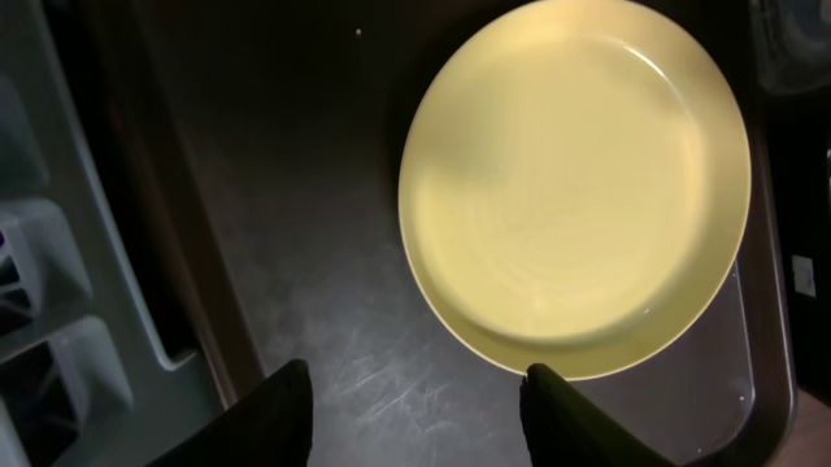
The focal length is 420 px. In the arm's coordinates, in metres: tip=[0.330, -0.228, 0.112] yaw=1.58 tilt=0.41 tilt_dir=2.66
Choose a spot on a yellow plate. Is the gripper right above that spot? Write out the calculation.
Yellow plate: pixel (575, 183)
Going straight down, the gripper lands at: (368, 280)
Error right in the picture ≈ 0.107 m
Error up in the picture ≈ 0.049 m
Picture right, in the arm's axes = (cos(yaw), sin(yaw)) = (cos(1.58), sin(1.58)) = (-0.009, 1.000)
Picture up, in the arm's axes = (-sin(yaw), cos(yaw)) = (-1.000, -0.009)
Move = error right × picture right + error up × picture up = 0.107 × (-0.009, 1.000) + 0.049 × (-1.000, -0.009) = (-0.050, 0.107) m
Goal = tip + move = (0.330, -0.228) + (-0.050, 0.107) = (0.280, -0.121) m
Length of the move = √((-0.050)² + 0.107²) = 0.118 m
Lined up (within 0.02 m)? 0.118 ≥ 0.02, so no
